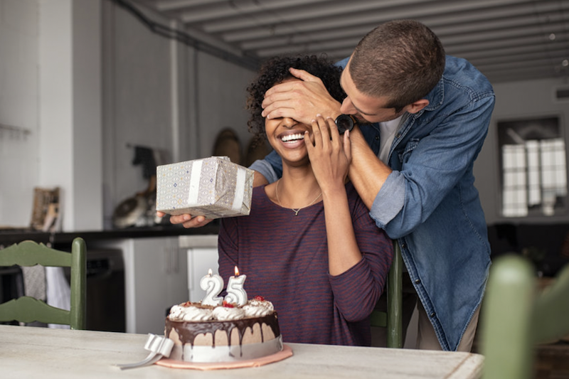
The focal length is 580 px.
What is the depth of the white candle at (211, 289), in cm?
105.0
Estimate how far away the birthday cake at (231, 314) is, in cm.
95.0
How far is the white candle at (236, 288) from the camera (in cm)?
103.0
